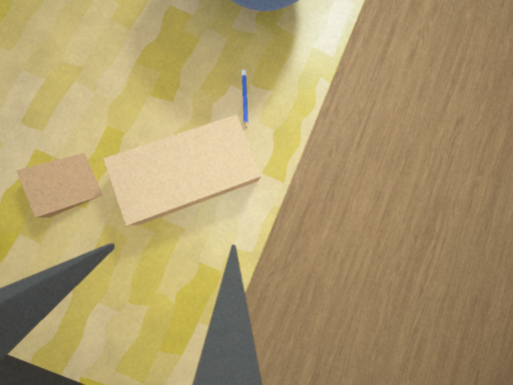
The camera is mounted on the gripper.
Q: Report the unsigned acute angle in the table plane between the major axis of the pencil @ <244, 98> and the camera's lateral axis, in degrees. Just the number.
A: 87
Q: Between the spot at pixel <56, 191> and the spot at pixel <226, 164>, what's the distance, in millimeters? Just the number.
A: 270
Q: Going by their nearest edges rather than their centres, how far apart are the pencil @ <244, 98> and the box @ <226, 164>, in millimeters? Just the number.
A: 13
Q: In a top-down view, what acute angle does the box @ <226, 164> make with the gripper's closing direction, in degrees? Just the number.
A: 22
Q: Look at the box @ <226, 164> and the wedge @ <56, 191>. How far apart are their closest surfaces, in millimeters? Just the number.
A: 39
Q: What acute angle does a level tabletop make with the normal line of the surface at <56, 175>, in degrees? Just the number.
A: 72
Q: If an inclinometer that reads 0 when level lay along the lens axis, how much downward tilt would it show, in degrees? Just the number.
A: 82
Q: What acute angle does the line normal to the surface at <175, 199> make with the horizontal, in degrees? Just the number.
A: 90
